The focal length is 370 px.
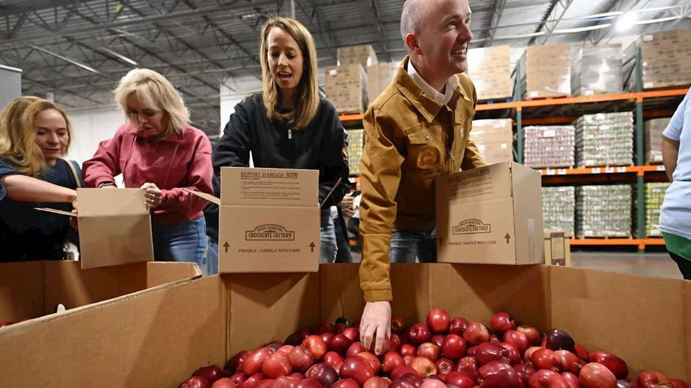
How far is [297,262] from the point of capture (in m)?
1.46

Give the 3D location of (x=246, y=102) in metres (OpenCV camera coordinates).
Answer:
(-0.51, -0.48, 1.92)

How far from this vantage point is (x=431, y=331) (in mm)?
1549

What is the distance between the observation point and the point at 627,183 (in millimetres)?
5984

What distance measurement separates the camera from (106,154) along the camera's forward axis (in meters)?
2.13

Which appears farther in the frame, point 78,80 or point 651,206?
point 78,80

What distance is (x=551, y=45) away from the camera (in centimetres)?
534

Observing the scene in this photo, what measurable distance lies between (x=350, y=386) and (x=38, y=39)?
1277 cm

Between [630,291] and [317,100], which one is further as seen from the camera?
[317,100]

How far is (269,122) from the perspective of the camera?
1.88 metres

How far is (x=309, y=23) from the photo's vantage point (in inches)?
368

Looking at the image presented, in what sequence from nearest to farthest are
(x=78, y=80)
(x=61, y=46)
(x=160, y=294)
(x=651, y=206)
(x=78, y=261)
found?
(x=160, y=294), (x=78, y=261), (x=651, y=206), (x=61, y=46), (x=78, y=80)

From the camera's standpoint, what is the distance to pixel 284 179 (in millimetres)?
1423

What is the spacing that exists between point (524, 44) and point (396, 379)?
12181 mm

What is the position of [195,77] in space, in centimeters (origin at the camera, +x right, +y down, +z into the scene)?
(-546, -423, 1339)

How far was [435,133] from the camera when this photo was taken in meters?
1.53

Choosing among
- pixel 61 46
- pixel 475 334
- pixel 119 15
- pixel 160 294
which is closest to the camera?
pixel 160 294

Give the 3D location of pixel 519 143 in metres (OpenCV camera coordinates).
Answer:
(2.67, -0.78, 5.67)

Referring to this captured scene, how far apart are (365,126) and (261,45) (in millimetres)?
806

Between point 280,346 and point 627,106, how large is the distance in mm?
6740

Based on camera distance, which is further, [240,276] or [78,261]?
[78,261]

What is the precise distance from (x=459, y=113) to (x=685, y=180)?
1.05 m

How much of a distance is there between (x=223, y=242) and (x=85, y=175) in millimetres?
1236
